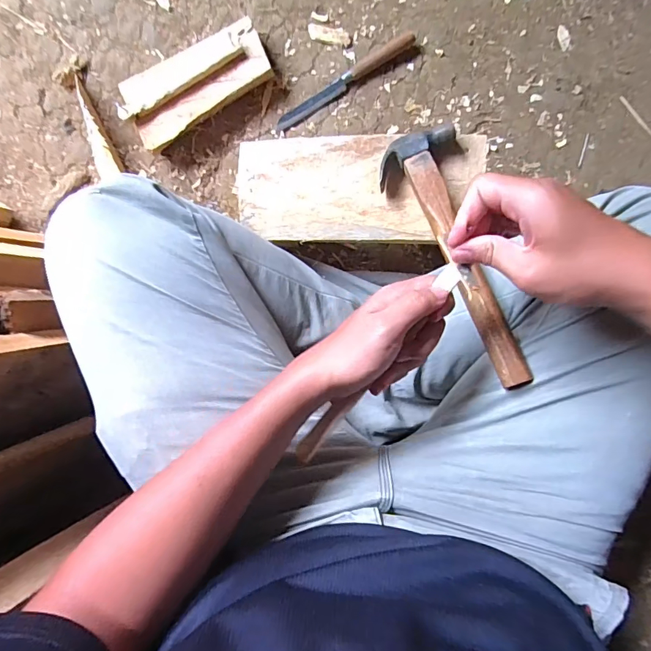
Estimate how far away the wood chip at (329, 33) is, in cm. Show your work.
Opposite edges: (307, 31), (351, 40)
Actual span ≈ 6.1 cm
Apparent span = √((351 − 307)² + (40 − 31)²) = 45 px
Focal length ≈ 440 px
Distance = focal length × actual span ÷ apparent span = 440 × 6.1 ÷ 45 = 59.6 cm
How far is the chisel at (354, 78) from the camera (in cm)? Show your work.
Opposite edges: (275, 130), (415, 34)
Actual span ≈ 23.2 cm
Apparent span = √((415 − 275)² + (130 − 34)²) = 170 px
Distance = focal length × actual span ÷ apparent span = 440 × 23.2 ÷ 170 = 60.0 cm
